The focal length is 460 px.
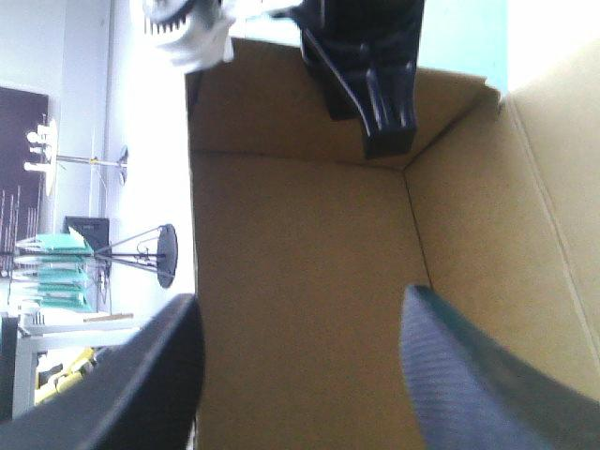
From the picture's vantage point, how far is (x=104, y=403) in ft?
0.231

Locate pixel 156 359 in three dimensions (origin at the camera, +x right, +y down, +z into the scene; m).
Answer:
(-0.026, 0.029, 0.085)

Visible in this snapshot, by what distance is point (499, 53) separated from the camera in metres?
0.340

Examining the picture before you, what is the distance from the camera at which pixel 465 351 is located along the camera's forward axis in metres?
0.085

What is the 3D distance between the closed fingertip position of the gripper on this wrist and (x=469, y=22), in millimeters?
328

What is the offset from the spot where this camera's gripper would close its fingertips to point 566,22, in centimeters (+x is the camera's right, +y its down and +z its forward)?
(17.0, -14.6, 17.8)

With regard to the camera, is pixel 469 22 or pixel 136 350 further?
pixel 469 22

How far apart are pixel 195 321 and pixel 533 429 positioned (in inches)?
2.85

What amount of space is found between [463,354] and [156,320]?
0.203 ft

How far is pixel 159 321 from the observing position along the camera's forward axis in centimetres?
9.9

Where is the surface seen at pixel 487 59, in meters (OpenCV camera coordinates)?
(0.142, -0.106, 0.348)

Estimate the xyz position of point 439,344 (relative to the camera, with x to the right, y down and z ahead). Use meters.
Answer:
(0.028, 0.028, 0.091)

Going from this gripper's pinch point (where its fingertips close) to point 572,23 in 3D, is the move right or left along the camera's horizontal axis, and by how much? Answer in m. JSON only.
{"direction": "right", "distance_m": 0.172}

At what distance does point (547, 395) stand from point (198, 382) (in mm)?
75

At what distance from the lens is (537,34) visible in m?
0.315

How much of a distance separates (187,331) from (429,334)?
52mm

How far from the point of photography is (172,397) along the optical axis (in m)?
0.094

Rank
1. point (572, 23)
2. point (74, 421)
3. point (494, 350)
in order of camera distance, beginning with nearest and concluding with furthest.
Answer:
1. point (74, 421)
2. point (494, 350)
3. point (572, 23)

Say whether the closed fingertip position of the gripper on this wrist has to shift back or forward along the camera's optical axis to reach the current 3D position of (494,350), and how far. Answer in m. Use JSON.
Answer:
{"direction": "back", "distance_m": 0.034}

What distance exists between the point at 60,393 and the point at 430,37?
0.398 meters

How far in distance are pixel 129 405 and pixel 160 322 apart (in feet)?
0.089

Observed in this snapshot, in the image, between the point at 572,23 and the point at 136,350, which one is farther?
the point at 572,23

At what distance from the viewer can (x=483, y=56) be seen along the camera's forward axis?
35.2 centimetres

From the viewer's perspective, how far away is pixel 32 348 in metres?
1.879

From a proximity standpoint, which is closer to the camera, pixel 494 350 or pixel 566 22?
pixel 494 350

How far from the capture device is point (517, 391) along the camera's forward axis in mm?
72

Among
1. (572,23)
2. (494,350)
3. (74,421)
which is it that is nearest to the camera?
(74,421)
